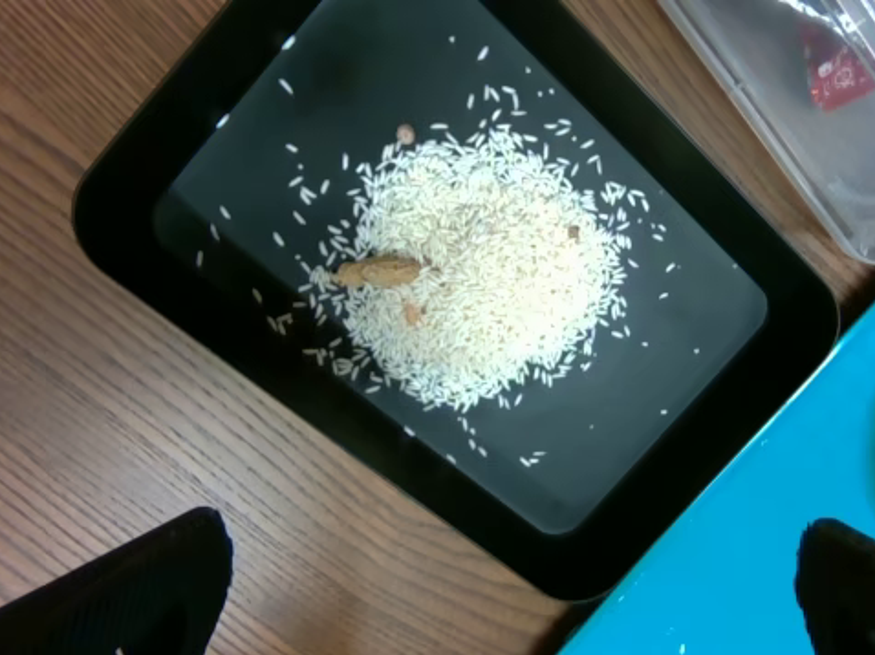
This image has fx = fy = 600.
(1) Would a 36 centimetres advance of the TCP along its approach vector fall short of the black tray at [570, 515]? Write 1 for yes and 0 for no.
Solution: 0
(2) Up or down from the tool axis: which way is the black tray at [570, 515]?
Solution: down
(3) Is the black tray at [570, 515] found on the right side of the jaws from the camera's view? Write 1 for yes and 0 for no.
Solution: 1
